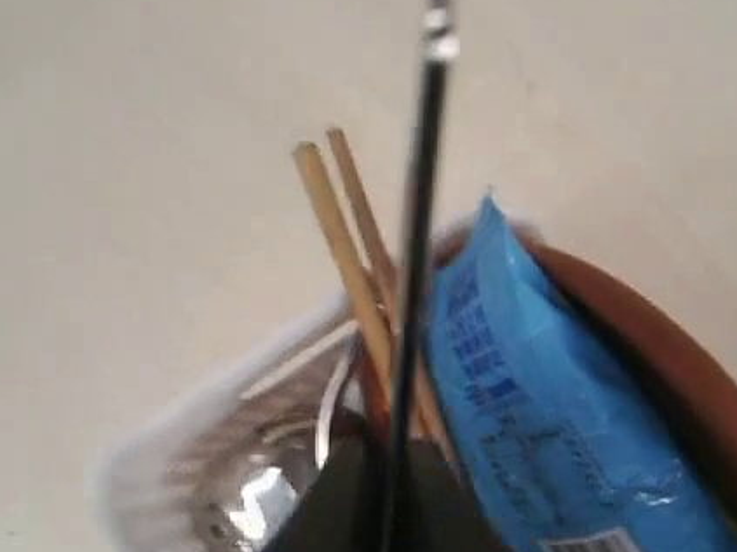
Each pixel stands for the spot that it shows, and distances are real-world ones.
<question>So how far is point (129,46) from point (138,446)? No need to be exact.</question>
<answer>~16 centimeters</answer>
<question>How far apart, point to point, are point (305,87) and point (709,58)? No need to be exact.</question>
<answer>~15 centimeters</answer>
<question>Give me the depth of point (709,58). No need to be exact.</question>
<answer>~33 centimeters</answer>
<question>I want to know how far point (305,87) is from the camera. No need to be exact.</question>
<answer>~33 centimeters</answer>
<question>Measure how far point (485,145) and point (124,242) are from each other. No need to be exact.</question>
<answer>~14 centimeters</answer>
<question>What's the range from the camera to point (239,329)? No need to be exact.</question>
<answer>~32 centimeters</answer>
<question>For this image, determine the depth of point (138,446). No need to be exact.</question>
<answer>~32 centimeters</answer>
